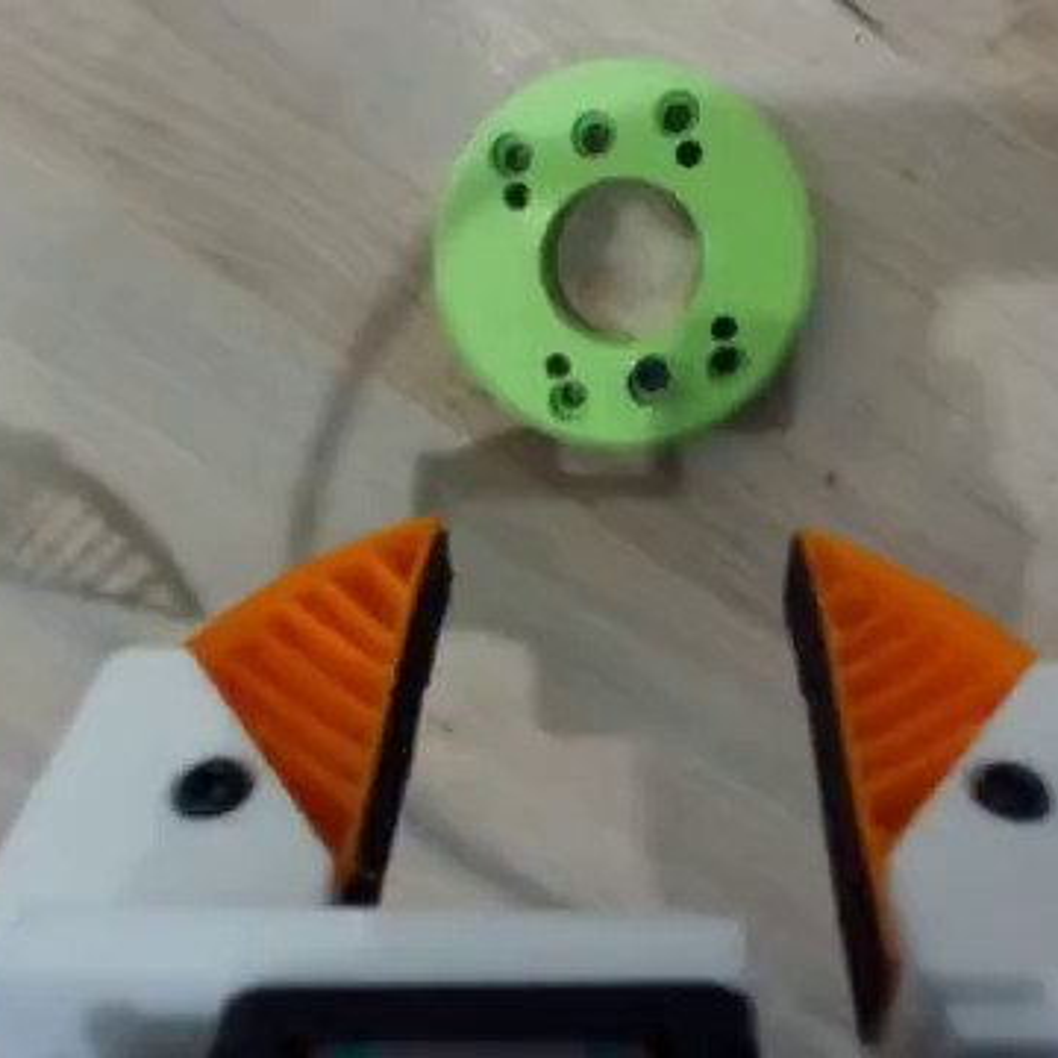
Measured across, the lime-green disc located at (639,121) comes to 8.7 centimetres.
